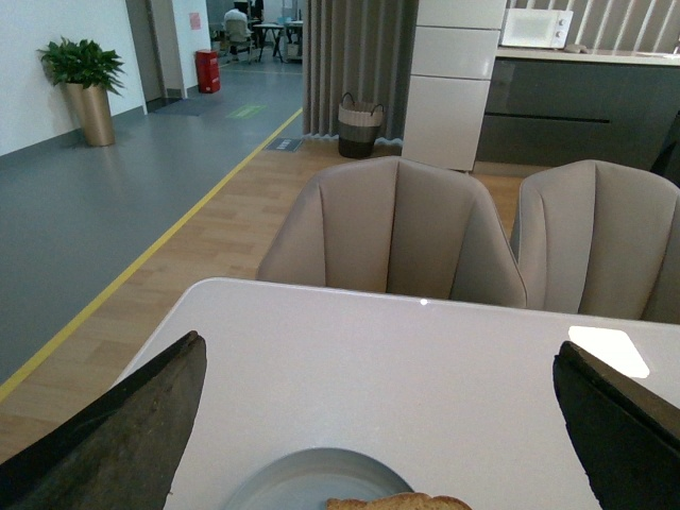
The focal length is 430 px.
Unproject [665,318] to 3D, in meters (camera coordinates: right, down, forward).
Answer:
(0.628, 0.110, 0.808)

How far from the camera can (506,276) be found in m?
0.726

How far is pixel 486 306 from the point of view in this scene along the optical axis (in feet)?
2.386

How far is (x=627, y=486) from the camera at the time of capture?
0.076 meters

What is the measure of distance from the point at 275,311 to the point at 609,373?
2.079 ft

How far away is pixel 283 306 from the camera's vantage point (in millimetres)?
710

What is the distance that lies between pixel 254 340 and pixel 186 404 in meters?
0.558

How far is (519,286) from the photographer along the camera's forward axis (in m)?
0.726

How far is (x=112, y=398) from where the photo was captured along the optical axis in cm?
7.4

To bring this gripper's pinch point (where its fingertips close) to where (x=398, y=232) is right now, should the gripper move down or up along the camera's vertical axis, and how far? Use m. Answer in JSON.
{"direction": "up", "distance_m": 0.075}

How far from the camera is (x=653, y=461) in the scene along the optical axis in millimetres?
71

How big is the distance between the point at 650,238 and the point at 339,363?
2.132 feet

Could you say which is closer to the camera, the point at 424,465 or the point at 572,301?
the point at 424,465

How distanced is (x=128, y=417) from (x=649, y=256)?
962mm

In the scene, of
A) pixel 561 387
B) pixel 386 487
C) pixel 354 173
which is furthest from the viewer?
pixel 354 173

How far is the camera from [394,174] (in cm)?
77.5

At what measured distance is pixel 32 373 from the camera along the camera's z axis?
59.19 inches

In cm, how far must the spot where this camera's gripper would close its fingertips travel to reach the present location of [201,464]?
42.4

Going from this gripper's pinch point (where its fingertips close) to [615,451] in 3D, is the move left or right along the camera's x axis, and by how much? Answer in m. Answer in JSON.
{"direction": "right", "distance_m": 0.044}

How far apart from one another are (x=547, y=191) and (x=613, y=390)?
2.645ft

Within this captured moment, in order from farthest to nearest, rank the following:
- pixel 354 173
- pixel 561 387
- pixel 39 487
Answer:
pixel 354 173 > pixel 561 387 > pixel 39 487

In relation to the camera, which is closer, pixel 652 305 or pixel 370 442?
pixel 370 442

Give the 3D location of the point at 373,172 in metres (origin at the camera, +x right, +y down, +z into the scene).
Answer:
(0.062, -0.160, 0.772)

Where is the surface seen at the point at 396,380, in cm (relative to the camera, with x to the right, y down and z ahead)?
(7.6, 16.0, 56.4)

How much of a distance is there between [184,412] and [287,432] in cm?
42.9

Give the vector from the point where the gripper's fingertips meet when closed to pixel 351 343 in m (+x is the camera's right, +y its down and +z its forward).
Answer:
(0.008, 0.102, 0.530)

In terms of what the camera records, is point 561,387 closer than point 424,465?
Yes
